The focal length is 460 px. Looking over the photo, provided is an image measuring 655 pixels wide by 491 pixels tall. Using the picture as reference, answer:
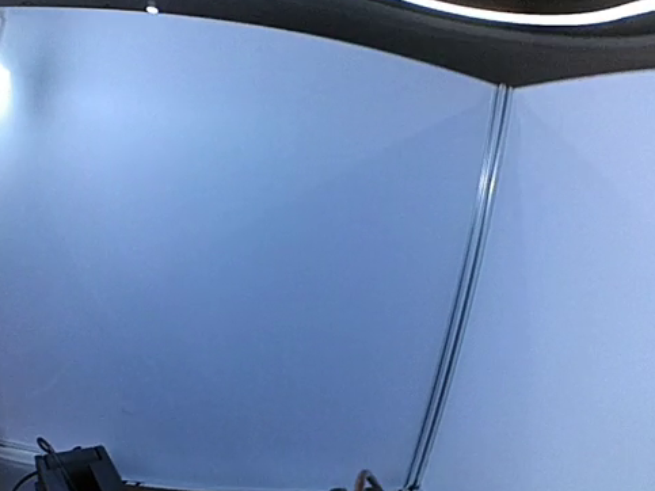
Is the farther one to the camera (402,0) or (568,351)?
(402,0)

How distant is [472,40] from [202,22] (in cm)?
261.7

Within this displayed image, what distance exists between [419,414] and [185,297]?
22.94 inches

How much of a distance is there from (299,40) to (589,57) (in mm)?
3027

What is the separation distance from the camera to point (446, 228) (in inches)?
36.13

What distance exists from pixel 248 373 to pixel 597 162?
0.743m

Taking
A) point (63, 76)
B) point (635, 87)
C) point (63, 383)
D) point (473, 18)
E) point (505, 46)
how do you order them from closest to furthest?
point (635, 87), point (63, 76), point (63, 383), point (473, 18), point (505, 46)

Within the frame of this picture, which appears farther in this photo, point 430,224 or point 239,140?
point 430,224

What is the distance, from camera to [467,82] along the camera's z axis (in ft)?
2.848

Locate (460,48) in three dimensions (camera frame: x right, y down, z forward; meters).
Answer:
(0.887, -1.345, 2.840)

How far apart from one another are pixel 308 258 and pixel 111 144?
426 mm

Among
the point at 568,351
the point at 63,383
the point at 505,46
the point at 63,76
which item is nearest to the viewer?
the point at 568,351

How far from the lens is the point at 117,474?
1.429ft

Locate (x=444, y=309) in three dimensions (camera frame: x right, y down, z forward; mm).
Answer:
(248, 137, 954)

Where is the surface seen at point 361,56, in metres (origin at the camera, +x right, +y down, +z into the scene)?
(0.062, -0.358, 0.820)

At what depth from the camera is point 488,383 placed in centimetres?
82.2

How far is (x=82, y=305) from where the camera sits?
798 millimetres

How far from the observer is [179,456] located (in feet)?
2.940

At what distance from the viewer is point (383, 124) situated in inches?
33.54

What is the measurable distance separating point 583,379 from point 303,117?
64.6cm

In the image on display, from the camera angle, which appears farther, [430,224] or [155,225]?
[430,224]

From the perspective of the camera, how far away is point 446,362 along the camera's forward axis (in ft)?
3.159

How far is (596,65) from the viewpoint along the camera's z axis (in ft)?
9.143
